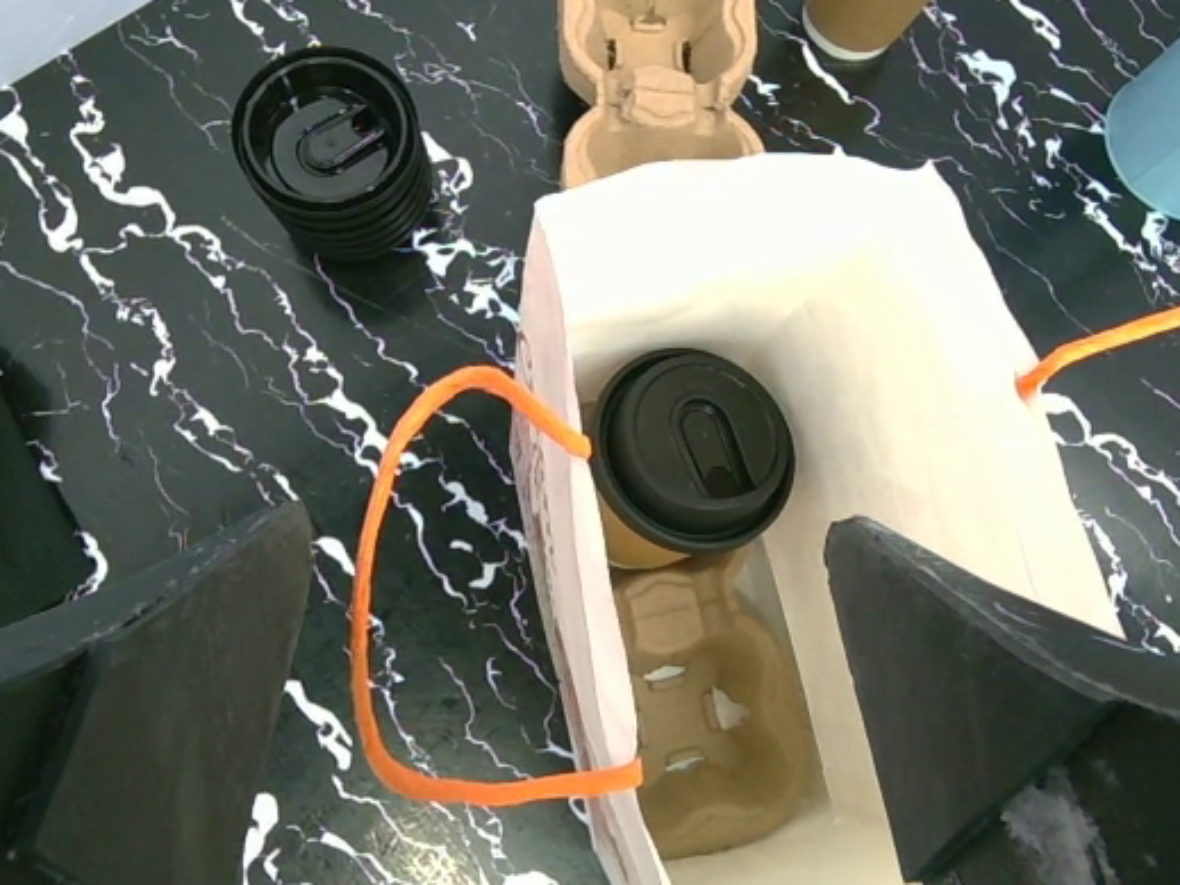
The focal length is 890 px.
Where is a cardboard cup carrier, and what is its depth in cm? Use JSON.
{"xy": [655, 3], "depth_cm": 51.5}
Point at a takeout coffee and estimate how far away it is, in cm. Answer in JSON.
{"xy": [690, 435], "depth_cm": 36.1}
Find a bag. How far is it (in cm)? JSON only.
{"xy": [833, 274], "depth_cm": 29.7}
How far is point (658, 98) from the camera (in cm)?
46.2
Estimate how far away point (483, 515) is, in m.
0.473
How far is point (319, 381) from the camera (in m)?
0.483
